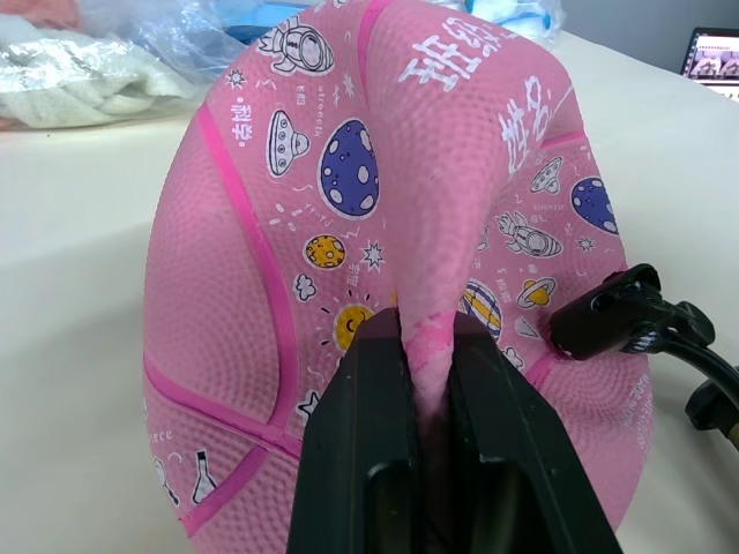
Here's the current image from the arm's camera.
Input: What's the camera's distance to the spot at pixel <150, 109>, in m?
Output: 0.353 metres, roughly.
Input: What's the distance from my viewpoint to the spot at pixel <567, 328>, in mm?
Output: The spot at pixel <567, 328> sits about 134 millimetres away.
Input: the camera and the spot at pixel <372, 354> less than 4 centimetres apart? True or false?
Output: false
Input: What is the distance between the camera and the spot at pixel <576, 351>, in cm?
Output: The depth is 13.2 centimetres.
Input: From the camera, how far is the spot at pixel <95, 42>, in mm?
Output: 309 millimetres.
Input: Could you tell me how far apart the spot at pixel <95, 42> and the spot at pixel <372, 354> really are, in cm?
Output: Close to 35.1 centimetres.
